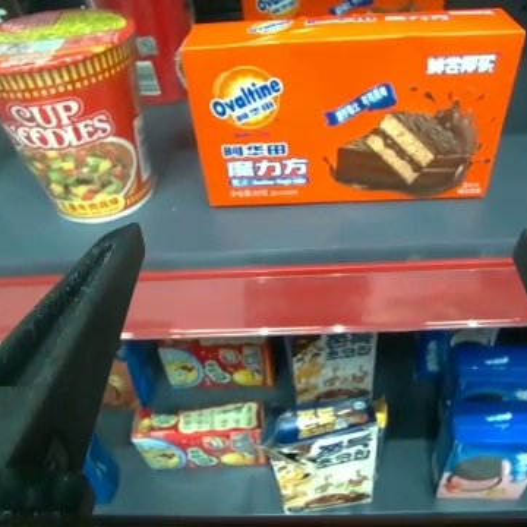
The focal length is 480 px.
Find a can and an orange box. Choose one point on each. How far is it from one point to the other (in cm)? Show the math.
Can: at (46, 65), depth ≈ 22.8 cm
Orange box: at (347, 104), depth ≈ 25.9 cm
Difference in the image plane ≈ 14.7 cm
Depth difference = 25.9 − 22.8 = 3.1 cm
Total distance = √(difference in the image plane² + depth difference²) = √(14.7² + 3.1²) = 15.0 cm
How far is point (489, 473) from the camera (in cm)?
51.4
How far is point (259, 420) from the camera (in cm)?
55.6
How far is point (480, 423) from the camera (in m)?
0.488
